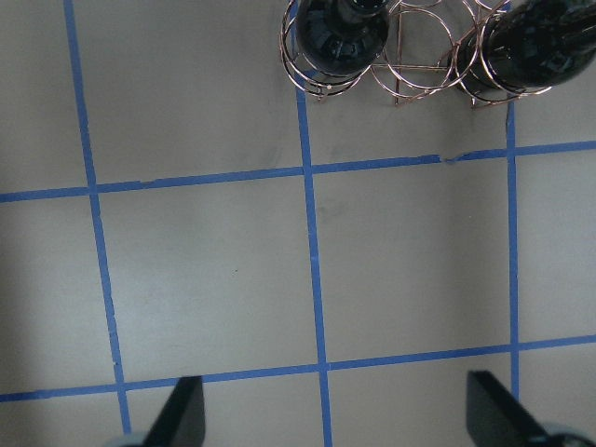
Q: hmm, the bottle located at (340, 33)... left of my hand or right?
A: Looks like right.
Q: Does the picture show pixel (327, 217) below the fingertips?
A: No.
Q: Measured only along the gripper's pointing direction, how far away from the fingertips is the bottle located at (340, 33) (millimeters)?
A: Something like 158 millimeters.
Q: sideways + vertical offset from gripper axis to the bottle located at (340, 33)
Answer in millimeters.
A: You'd move 16 millimeters right and 178 millimeters up.
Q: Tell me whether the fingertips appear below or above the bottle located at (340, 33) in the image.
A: In the image, the fingertips are below the bottle located at (340, 33).
